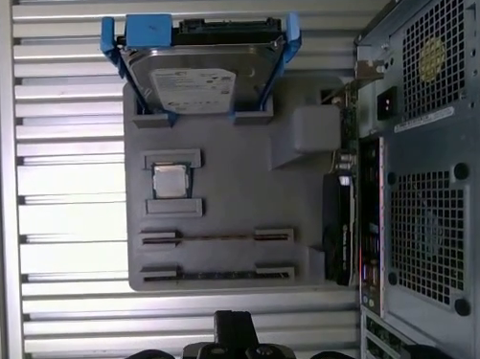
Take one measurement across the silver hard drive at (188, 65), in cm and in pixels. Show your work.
True size ≈ 10.9 cm
Opposite edges: (116, 65), (284, 65)
Size in pixels = 284 - 116 = 168 px
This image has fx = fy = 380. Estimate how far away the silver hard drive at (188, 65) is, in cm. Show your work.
Depth = focal length * true size / size in pixels = 380 * 10.9 / 168 = 24.7 cm
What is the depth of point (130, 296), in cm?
37.8
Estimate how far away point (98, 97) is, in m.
0.38
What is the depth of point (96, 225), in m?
0.38
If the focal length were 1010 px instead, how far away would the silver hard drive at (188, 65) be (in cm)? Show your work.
Depth = focal length * true size / size in pixels = 1010 * 10.9 / 168 = 65.5 cm
